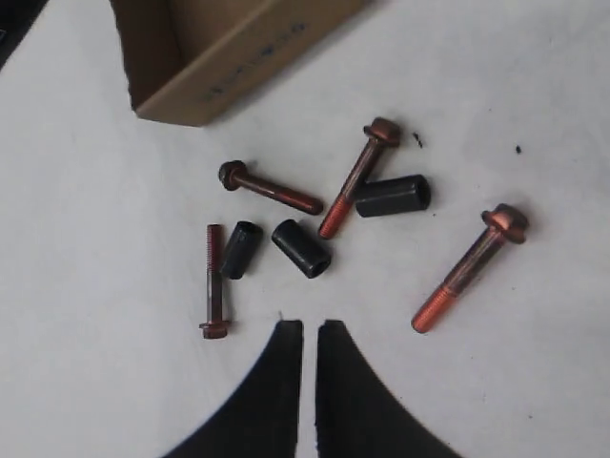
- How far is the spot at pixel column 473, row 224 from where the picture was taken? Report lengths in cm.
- Roughly 21.5 cm.
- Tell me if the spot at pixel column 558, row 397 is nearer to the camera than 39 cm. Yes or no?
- Yes
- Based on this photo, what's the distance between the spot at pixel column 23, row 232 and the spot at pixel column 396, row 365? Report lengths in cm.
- approx 42.3 cm
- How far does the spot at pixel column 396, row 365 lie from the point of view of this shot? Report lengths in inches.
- Depth: 9.4 in.
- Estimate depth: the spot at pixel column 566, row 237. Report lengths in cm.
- Maybe 19.4 cm.
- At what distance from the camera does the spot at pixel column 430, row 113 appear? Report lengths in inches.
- Its depth is about 8.9 in.
